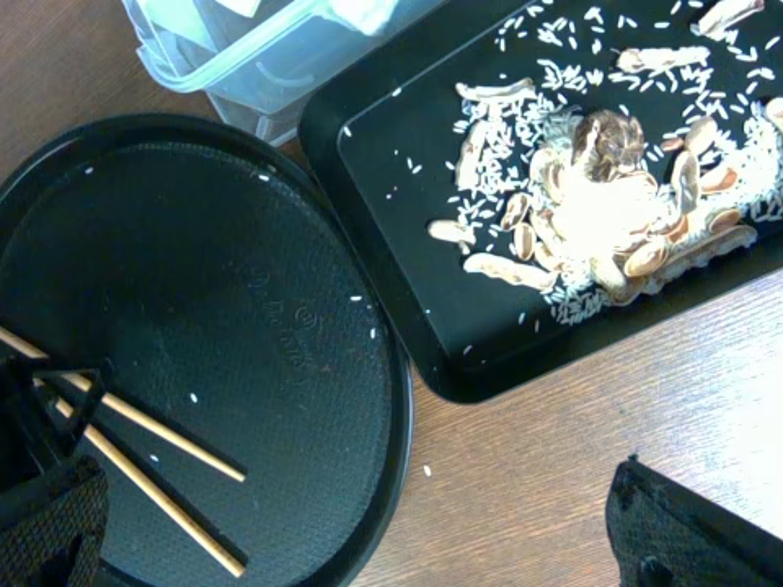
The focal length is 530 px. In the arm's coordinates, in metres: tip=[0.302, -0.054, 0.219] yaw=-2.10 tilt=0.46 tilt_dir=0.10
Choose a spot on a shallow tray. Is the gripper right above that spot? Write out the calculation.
Shallow tray: at (398, 310)
Going straight down, the gripper lands at: (463, 327)
Gap right in the picture ≈ -0.035 m
Gap up in the picture ≈ 0.011 m
Picture right, in the arm's axes = (cos(yaw), sin(yaw)) = (cos(-2.10), sin(-2.10)) = (-0.505, -0.863)
Picture up, in the arm's axes = (-sin(yaw), cos(yaw)) = (0.863, -0.505)
Move = gap right × picture right + gap up × picture up = -0.035 × (-0.505, -0.863) + 0.011 × (0.863, -0.505) = (0.027, 0.025) m
Goal = tip + move = (0.302, -0.054) + (0.027, 0.025) = (0.329, -0.029) m
Distance to move = √(0.027² + 0.025²) = 0.037 m
Lined up (within 0.02 m)? 0.037 ≥ 0.02, so no
